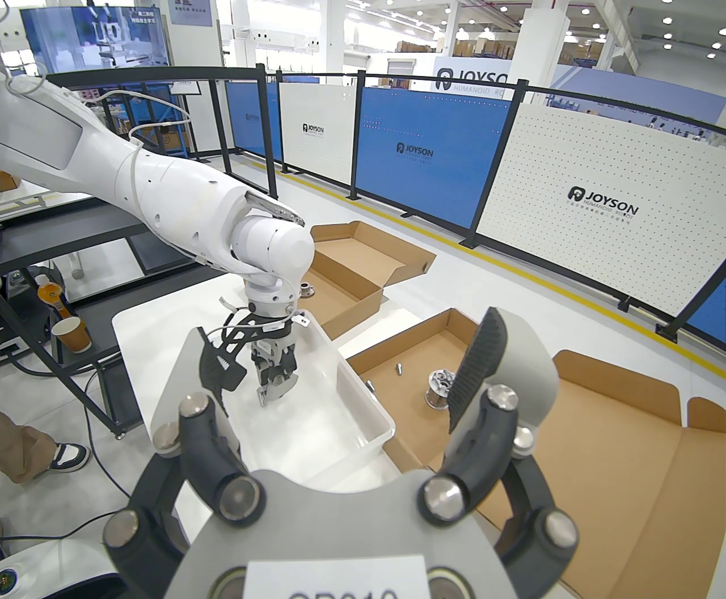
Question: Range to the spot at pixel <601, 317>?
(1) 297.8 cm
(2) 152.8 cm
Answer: 2

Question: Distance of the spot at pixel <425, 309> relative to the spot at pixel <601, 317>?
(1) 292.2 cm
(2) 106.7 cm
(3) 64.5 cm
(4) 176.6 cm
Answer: 2

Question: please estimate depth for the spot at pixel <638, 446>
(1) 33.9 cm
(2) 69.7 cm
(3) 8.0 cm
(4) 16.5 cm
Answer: 1

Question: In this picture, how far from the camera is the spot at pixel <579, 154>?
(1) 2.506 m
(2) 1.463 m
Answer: 2

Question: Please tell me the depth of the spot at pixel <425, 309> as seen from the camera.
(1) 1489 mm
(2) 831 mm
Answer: 1

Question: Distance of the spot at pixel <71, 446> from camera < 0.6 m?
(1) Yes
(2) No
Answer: 2

